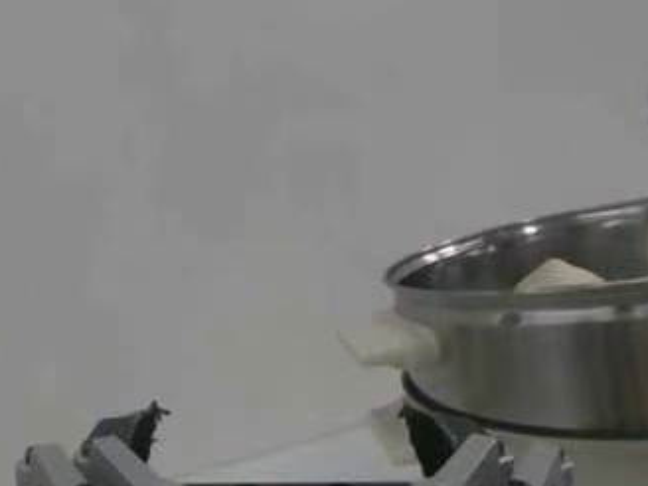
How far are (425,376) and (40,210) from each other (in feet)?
1.46

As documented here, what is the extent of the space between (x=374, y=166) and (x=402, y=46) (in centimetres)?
13.7

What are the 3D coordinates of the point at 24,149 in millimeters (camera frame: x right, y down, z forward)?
(-303, -95, 633)

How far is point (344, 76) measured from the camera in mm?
731

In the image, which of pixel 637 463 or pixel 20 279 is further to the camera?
pixel 20 279

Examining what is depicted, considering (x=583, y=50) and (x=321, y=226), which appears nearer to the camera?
(x=321, y=226)

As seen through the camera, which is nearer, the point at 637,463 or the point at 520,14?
the point at 637,463

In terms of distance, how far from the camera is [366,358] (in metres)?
0.37

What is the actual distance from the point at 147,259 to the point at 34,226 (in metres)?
0.12

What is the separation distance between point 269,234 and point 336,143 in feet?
0.41

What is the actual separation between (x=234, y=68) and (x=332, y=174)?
0.16 metres

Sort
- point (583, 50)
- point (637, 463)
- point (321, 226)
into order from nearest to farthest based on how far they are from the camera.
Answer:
1. point (637, 463)
2. point (321, 226)
3. point (583, 50)

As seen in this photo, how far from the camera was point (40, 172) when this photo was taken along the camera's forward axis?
25.14 inches

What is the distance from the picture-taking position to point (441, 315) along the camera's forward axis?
0.36 m

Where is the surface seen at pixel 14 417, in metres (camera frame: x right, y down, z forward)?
(-0.323, 0.182, 0.638)

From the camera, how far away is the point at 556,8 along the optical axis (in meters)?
0.81

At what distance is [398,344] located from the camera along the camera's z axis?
1.227 ft

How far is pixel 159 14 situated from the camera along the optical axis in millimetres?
669

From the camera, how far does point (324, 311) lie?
0.73 meters

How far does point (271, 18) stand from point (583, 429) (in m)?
0.54

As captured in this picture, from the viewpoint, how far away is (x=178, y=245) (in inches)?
26.81

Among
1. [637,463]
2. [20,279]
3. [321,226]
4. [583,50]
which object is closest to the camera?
[637,463]

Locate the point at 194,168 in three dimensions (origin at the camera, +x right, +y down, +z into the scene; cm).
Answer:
(-13.8, -7.8, 68.4)
